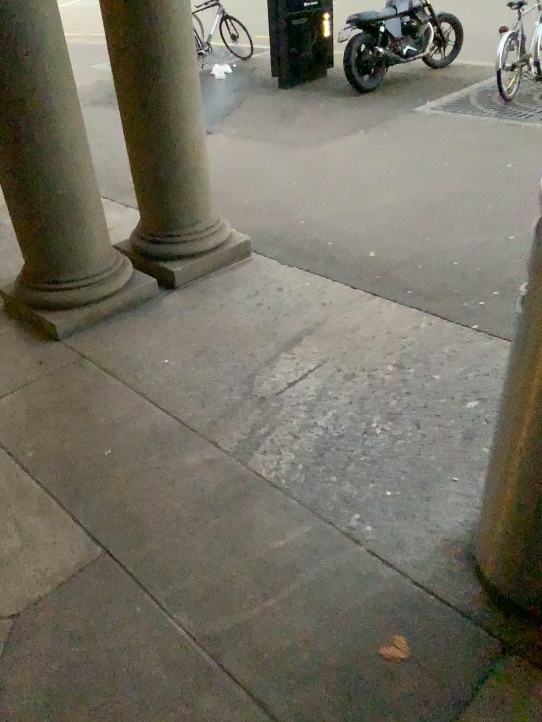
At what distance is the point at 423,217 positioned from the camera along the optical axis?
3893mm

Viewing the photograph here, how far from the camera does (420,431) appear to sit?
2133mm

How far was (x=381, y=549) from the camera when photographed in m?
1.71

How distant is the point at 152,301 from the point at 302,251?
0.98m

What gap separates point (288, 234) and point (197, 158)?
0.85 meters

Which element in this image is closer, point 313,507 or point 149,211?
point 313,507

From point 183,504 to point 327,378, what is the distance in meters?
0.84

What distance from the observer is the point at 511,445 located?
1359 millimetres

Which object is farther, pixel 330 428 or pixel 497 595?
pixel 330 428

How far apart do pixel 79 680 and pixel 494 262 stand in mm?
2810

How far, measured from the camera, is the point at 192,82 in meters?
2.95

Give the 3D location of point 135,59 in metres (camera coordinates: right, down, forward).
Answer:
(-0.62, -1.35, 2.76)

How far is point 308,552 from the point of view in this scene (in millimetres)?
1716

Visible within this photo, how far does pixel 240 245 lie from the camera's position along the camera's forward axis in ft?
11.3

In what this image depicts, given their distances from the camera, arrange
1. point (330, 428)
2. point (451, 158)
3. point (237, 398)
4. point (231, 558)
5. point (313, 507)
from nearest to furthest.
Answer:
point (231, 558), point (313, 507), point (330, 428), point (237, 398), point (451, 158)

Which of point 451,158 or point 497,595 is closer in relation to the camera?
point 497,595

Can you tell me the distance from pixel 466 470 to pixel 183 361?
4.11 ft

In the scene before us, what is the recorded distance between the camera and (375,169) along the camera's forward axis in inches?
191

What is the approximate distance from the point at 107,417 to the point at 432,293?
1.70 m

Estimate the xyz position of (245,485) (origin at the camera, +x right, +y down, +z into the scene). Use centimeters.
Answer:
(-8, 43, 196)

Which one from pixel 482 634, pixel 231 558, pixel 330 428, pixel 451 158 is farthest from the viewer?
pixel 451 158

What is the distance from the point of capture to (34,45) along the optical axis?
2.37 meters

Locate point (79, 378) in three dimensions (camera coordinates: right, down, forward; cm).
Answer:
(-81, 10, 254)
